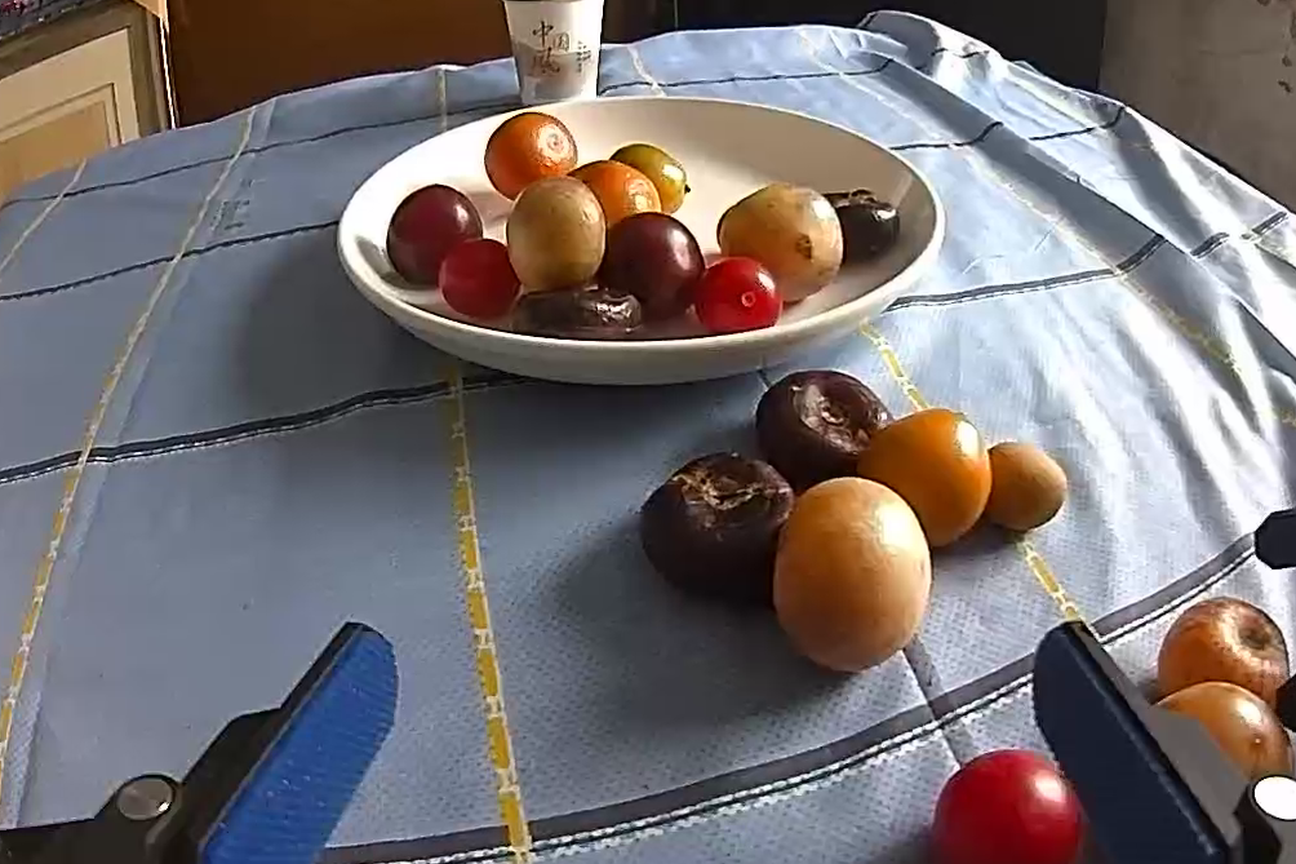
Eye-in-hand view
Ranking the objects by how close they appear to the image's bottom edge, closest first, does the dark purple fruit located at 713,521 rank above the paper cup?
yes

Which arrow key, right or left, moves a cursor on this image from the small tan round fruit located at 850,562 toward the paper cup?
left

After mirroring the image left-to-right, would the small tan round fruit located at 850,562 sit to the right or left of the paper cup?
left

